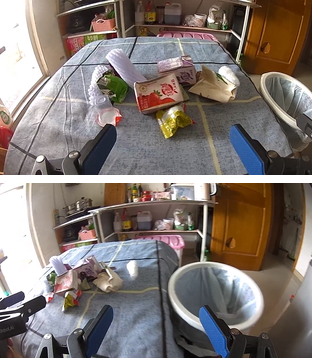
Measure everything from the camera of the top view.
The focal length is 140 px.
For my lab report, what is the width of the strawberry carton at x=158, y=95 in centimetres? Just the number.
7.1
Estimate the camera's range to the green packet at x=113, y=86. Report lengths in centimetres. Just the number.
24.4
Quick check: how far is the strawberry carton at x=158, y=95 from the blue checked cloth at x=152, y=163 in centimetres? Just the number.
10.4
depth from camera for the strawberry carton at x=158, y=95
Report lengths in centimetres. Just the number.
21.7
